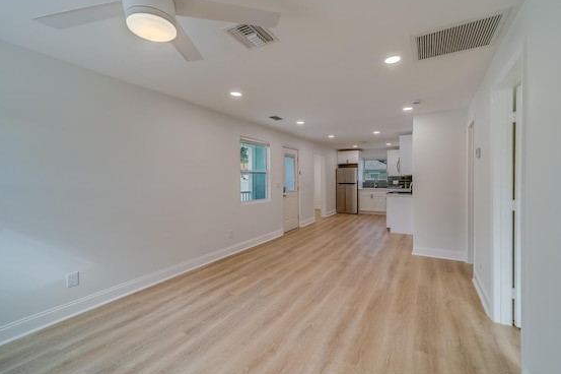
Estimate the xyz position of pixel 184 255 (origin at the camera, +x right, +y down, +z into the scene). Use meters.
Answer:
(-1.33, 0.95, 3.51)

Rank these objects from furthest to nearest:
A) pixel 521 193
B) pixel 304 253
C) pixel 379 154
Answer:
pixel 379 154 → pixel 304 253 → pixel 521 193

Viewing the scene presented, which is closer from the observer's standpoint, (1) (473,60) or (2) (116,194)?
(1) (473,60)

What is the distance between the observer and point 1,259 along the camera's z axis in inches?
81.2

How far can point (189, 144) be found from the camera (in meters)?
3.60

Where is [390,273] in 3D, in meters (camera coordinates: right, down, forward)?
(1.49, 1.18, 3.31)

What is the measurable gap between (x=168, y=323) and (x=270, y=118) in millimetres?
3362

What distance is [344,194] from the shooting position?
8.95 meters

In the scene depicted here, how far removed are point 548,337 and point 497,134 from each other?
1.59 m

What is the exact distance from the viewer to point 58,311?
235 centimetres

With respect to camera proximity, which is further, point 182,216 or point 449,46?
point 182,216

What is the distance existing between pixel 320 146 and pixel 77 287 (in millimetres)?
6655

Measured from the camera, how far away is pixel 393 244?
4821mm

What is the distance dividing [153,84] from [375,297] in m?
3.46

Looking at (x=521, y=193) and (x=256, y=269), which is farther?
(x=256, y=269)

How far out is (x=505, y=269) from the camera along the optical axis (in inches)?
80.8

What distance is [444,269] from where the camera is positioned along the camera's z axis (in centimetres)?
342

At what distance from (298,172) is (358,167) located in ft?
11.2

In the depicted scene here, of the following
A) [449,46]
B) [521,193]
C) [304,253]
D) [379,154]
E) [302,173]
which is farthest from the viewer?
[379,154]

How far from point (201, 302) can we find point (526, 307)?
2.64m

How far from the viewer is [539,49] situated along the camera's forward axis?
125 cm

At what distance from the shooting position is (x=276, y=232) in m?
5.56

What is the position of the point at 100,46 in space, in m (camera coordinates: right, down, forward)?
(-1.47, -1.16, 2.10)
